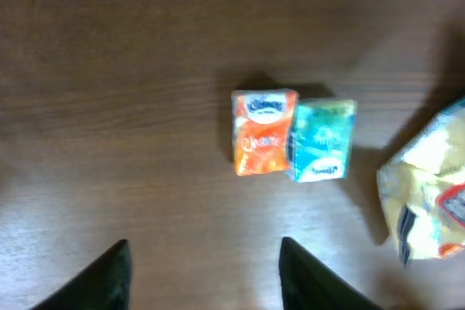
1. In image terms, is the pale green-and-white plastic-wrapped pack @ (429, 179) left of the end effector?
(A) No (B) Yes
A
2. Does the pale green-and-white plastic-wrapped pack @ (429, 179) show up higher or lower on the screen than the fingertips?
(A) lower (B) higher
B
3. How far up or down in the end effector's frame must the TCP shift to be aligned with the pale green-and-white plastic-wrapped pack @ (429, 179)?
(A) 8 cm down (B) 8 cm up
A
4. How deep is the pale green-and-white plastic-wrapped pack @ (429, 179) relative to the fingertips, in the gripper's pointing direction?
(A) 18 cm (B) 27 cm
A
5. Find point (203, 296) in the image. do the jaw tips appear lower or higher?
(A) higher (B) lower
A
